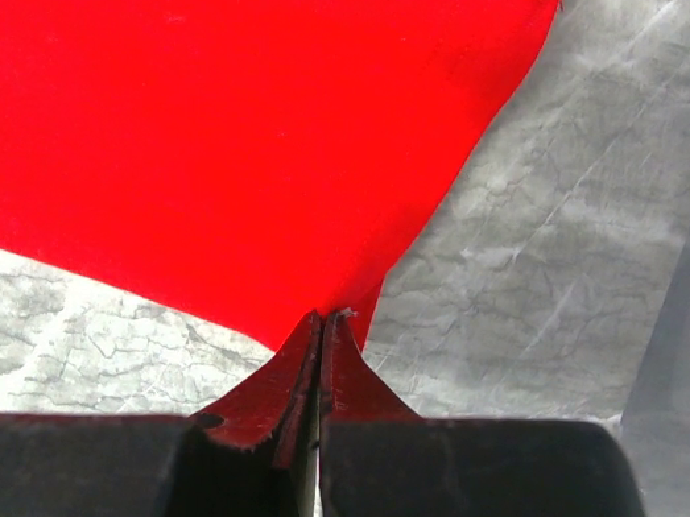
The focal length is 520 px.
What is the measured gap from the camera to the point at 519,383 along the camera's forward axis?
0.564ft

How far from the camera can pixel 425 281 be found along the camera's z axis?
158 millimetres

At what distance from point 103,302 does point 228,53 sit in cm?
8.9

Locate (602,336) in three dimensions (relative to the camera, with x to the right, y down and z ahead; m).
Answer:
(0.081, 0.025, 0.163)

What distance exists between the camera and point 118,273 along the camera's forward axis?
161 millimetres

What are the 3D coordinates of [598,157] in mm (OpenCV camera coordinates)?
(69, -27, 141)

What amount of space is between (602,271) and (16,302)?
185mm

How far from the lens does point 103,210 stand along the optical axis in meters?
0.153

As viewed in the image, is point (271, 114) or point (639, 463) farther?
point (639, 463)

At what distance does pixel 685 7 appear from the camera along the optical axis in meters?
0.125

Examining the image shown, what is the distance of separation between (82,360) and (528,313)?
14.9cm

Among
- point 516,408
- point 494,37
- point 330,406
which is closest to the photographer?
point 330,406

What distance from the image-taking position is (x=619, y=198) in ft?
0.476

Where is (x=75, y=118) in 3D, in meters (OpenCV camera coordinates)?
(-0.074, -0.039, 0.142)

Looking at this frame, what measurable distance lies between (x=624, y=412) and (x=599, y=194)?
0.262 feet

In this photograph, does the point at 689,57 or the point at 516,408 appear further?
the point at 516,408

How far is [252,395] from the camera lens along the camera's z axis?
8.7cm

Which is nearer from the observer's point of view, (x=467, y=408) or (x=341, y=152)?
(x=341, y=152)

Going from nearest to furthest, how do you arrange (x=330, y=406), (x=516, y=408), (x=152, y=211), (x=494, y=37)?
(x=330, y=406) < (x=494, y=37) < (x=152, y=211) < (x=516, y=408)

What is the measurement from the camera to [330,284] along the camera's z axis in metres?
0.159

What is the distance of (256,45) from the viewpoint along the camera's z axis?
13.2 cm

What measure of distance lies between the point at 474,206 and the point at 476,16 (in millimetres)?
49

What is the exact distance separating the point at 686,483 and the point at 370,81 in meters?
0.181
